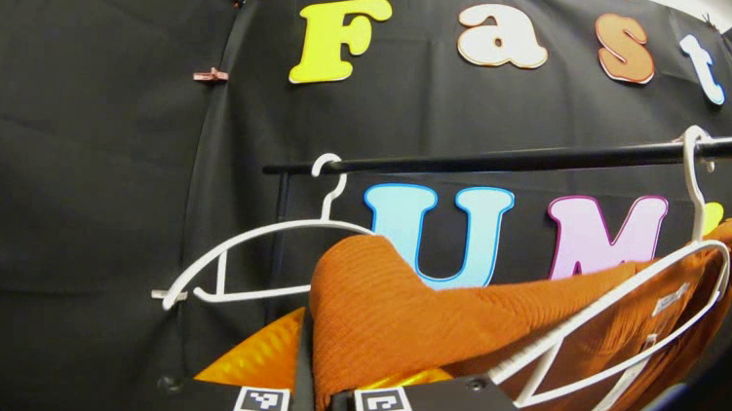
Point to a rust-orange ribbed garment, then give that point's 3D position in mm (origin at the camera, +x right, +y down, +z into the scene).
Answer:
(442, 315), at (35, 56, 130)

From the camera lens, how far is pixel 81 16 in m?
0.346

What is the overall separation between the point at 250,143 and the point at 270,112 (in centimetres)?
11.7

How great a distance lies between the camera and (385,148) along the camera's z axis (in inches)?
28.05

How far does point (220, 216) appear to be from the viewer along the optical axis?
813 millimetres

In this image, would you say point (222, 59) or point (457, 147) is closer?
point (457, 147)

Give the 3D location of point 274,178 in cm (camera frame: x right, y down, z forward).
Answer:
(-23.9, -7.7, 78.9)

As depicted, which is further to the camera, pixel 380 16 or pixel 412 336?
pixel 380 16

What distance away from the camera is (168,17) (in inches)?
23.91

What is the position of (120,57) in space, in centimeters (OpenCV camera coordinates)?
(-59.4, -39.2, 50.1)

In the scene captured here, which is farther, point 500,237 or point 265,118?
point 265,118

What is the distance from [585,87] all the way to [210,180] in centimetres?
105.1

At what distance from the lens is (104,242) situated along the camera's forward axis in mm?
530

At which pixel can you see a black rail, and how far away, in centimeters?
(529, 159), 22.2 centimeters

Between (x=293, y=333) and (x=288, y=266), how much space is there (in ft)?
2.186

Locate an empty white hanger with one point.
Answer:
[256,262]

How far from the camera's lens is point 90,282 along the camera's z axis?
486mm

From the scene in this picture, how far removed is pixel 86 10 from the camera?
35.2cm

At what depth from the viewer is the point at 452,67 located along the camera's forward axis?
67.8cm

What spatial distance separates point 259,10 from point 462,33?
73.3cm
